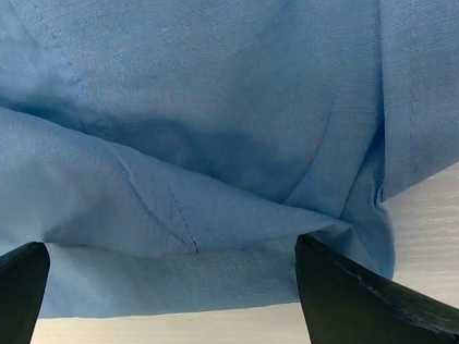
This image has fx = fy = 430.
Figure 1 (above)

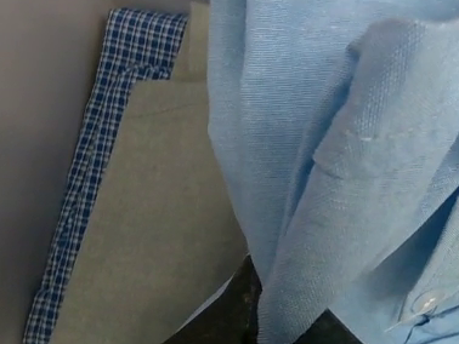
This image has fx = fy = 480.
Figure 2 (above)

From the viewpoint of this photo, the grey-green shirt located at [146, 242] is 21.0 centimetres away.
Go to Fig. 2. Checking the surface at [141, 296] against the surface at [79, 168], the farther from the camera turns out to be the surface at [79, 168].
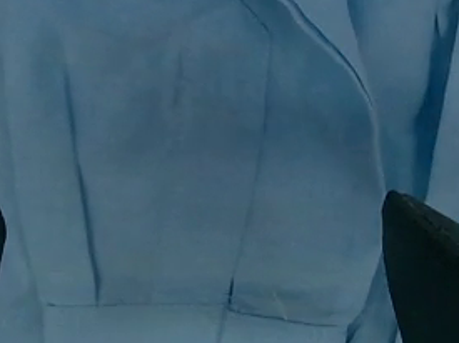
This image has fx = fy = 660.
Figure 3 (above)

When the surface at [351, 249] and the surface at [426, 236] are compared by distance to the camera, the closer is the surface at [426, 236].
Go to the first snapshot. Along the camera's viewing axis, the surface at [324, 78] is 12.3 centimetres out.
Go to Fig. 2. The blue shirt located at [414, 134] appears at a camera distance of 7.6 centimetres.
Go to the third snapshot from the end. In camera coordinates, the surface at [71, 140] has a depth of 13.4 centimetres.
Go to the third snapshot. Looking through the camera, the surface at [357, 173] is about 22.6 centimetres away.
